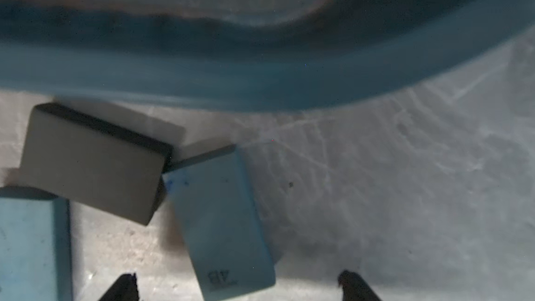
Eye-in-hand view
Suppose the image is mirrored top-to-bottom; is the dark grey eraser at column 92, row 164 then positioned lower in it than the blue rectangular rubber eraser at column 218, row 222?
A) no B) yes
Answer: B
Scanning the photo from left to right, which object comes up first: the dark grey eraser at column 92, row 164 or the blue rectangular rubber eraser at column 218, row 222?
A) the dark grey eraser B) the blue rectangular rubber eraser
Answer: A
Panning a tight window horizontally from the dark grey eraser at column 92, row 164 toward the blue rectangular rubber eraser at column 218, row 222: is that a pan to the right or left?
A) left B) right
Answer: B
